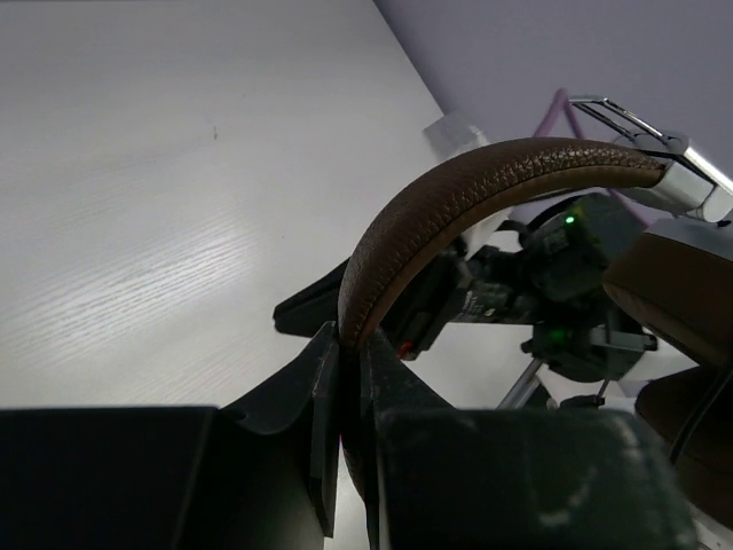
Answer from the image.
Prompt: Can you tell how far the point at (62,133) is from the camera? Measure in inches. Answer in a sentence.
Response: From the viewpoint of this photo, the point at (62,133) is 17.2 inches away.

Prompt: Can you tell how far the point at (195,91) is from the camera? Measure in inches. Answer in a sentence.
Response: From the viewpoint of this photo, the point at (195,91) is 21.2 inches away.

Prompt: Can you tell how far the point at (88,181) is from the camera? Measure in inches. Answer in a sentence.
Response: From the viewpoint of this photo, the point at (88,181) is 17.2 inches away.

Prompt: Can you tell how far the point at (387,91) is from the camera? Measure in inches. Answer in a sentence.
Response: From the viewpoint of this photo, the point at (387,91) is 29.6 inches away.

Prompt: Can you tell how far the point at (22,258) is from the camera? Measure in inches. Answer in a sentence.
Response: From the viewpoint of this photo, the point at (22,258) is 15.1 inches away.

